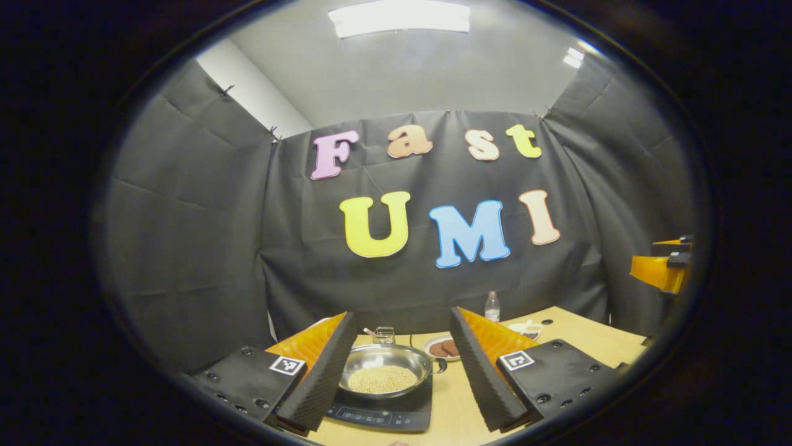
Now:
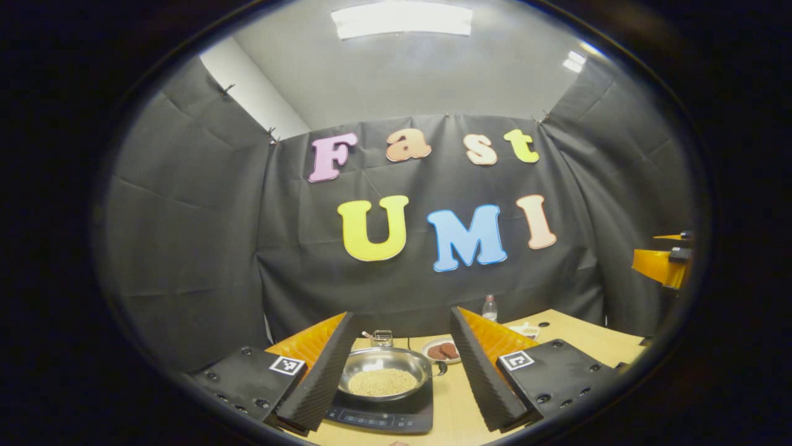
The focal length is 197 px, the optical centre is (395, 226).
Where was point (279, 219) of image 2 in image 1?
[282, 217]
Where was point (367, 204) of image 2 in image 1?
[369, 201]
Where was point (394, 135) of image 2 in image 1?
[395, 131]
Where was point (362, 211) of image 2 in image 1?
[364, 208]
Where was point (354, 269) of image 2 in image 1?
[357, 266]
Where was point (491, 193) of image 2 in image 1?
[494, 189]
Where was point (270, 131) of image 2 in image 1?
[271, 130]
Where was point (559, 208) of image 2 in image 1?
[562, 203]
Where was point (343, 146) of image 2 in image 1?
[344, 143]
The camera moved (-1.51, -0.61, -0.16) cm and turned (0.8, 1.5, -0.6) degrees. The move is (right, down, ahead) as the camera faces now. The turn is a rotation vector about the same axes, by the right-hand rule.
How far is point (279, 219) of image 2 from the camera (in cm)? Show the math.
Same point in image 1: (282, 217)
Lens distortion: too large to triangulate
Depth by eye ≈ 98.9 cm
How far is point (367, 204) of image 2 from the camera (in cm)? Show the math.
Same point in image 1: (369, 201)
Lens distortion: small
Without the rotation = (369, 201) rotated by (-0.8, -1.5, 0.6) degrees = (364, 203)
Parallax in x = 364 − 367 = -3 px, too small to triangulate
Depth by eye ≈ 97.9 cm
